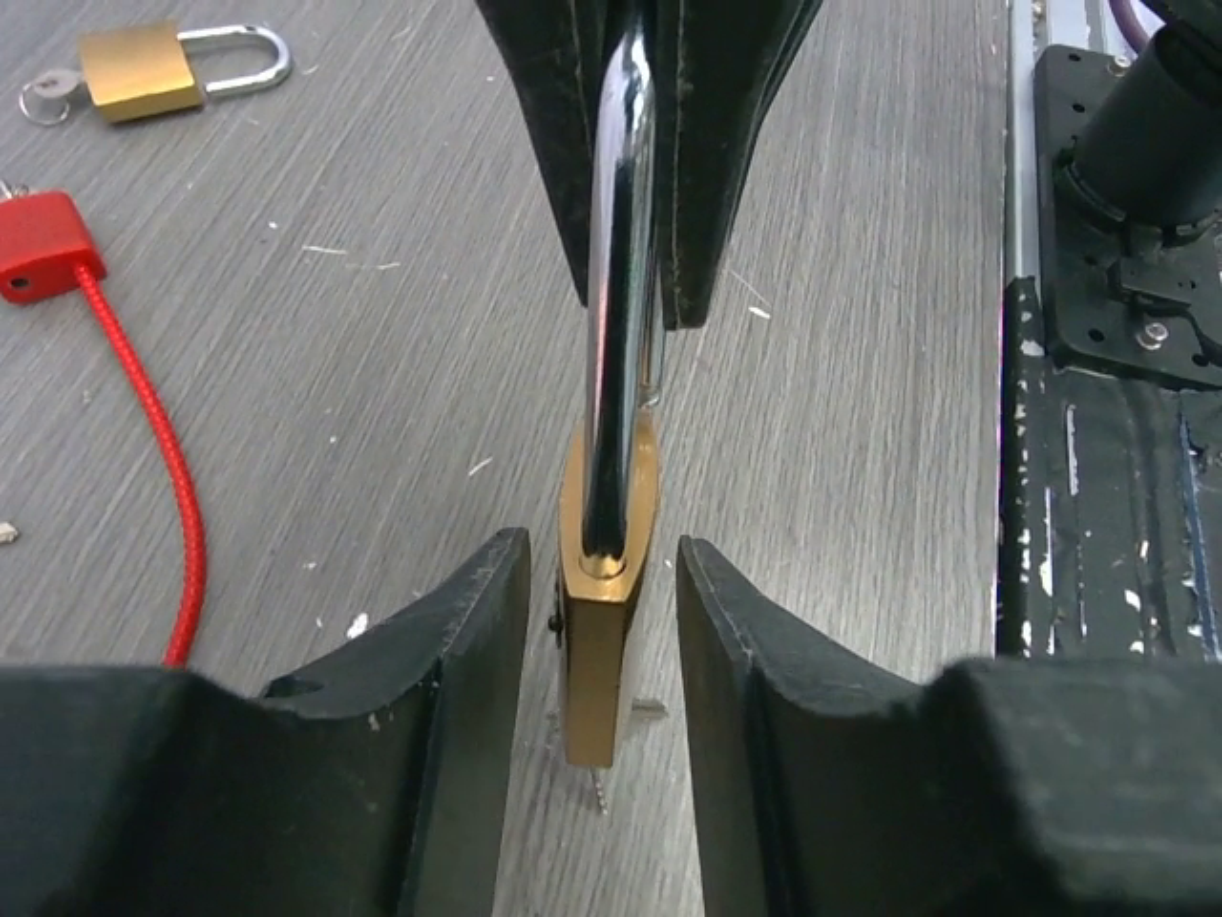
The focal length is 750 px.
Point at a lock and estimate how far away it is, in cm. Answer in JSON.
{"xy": [138, 71], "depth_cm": 30.8}
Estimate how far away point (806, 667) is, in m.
0.081
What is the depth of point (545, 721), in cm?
21.6
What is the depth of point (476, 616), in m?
0.098
